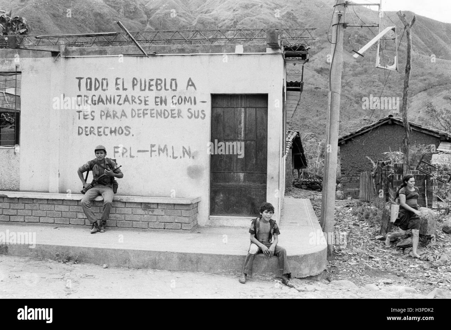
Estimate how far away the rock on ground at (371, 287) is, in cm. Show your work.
Endpoints: (364, 287), (379, 287)
Actual size ≈ 22.6 cm
Apparent size = 379 - 364 = 15 px
Focal length ≈ 400 px
Depth = focal length · actual size / apparent size = 400 · 22.6 / 15 = 602.7 cm
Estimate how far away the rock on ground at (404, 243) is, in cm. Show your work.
Endpoints: (395, 245), (412, 242)
Actual size ≈ 35.9 cm
Apparent size = √((412 - 395)² + (245 - 242)²) = 17 px
Depth = focal length · actual size / apparent size = 400 · 35.9 / 17 = 844.7 cm
